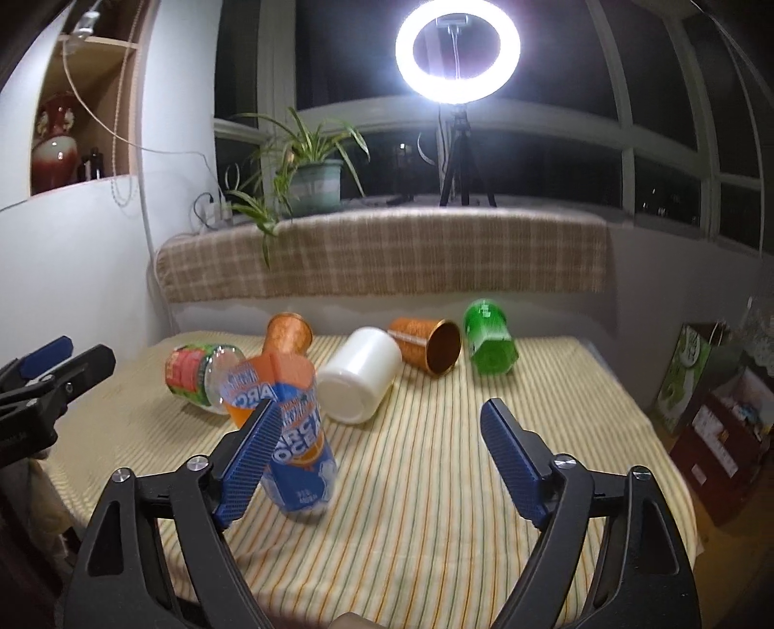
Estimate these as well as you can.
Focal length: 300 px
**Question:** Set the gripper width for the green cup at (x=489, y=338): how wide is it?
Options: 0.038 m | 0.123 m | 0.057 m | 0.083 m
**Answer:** 0.057 m

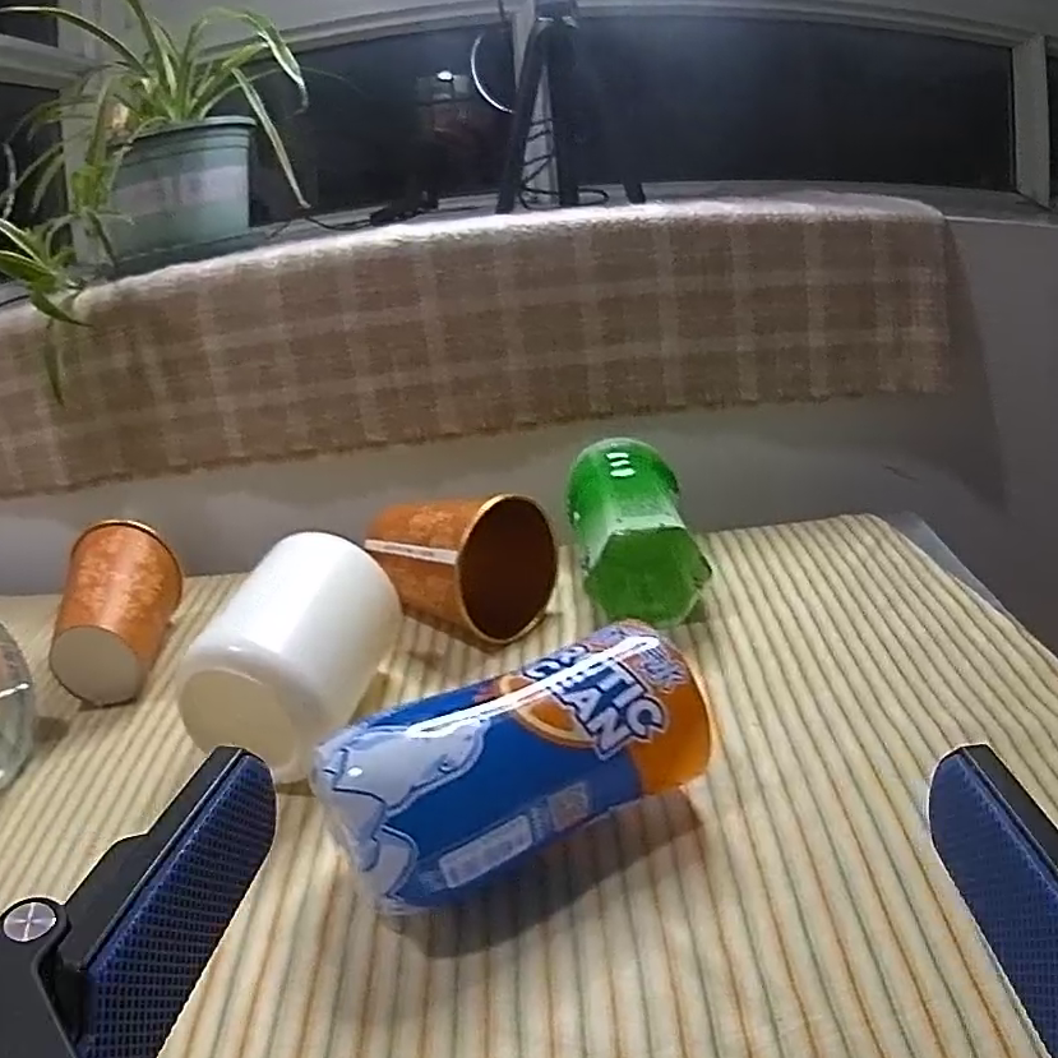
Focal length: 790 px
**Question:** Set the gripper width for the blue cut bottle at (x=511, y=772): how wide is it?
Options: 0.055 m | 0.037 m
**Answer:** 0.055 m

